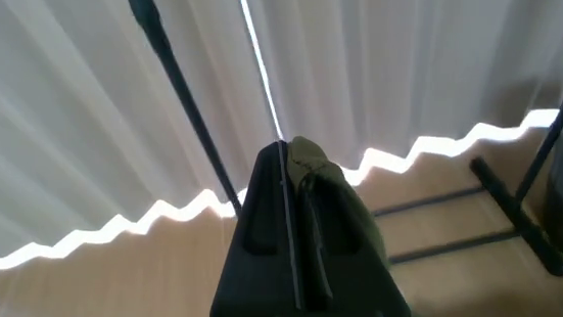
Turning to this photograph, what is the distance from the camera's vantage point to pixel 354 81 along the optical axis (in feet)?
3.048

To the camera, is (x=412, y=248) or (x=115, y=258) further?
(x=115, y=258)

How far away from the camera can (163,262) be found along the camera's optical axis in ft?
3.596

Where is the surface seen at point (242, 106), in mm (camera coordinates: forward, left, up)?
(955, 114, 149)

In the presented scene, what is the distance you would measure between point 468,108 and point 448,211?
0.326m

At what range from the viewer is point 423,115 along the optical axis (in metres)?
1.085

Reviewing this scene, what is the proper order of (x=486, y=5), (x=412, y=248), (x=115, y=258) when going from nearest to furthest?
(x=486, y=5) → (x=412, y=248) → (x=115, y=258)

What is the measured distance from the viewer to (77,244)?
1209mm

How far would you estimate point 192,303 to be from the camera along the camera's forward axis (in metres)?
0.983

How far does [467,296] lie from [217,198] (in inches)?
31.43

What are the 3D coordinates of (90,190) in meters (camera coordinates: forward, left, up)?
(1.068, 0.640, -0.107)

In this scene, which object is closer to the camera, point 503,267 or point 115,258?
point 503,267

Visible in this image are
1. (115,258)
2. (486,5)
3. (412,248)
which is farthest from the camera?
(115,258)

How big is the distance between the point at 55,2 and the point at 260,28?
1.443 feet

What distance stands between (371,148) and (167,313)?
849 mm

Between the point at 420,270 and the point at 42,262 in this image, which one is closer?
the point at 420,270

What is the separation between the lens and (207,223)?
1.166 metres

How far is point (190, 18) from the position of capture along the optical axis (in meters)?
0.782

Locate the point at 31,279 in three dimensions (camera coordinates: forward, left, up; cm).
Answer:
(115.1, 92.3, -44.7)

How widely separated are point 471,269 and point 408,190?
0.304m

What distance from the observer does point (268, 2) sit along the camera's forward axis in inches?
29.83

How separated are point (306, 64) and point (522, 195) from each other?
2.288 ft

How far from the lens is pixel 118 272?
43.46 inches
